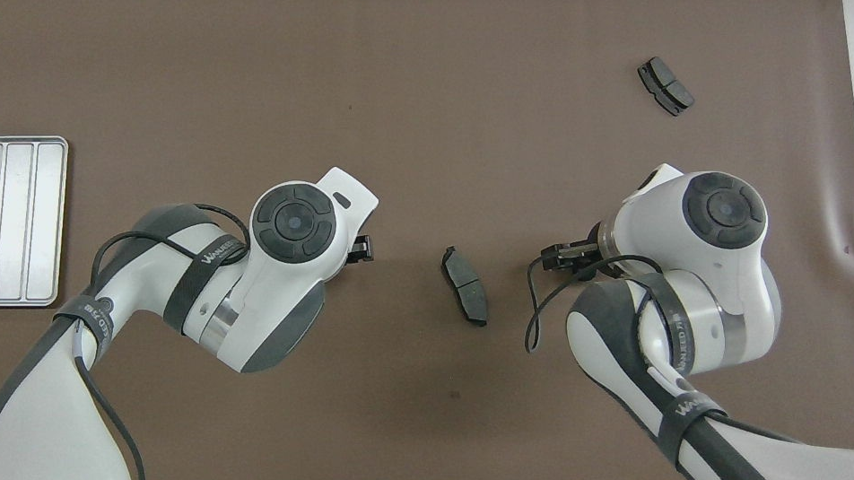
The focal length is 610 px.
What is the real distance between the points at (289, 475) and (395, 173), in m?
0.442
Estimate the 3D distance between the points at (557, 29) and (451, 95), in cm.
19.3
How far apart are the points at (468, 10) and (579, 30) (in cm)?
16.9
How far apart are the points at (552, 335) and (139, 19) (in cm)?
76.0
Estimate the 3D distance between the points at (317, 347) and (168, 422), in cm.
22.7
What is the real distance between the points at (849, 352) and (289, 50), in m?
0.905
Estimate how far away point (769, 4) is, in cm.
93.0
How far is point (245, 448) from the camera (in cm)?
84.1
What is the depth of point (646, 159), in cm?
89.3
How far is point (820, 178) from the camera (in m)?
0.891
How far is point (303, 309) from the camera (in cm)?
55.0
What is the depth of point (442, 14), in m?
0.925
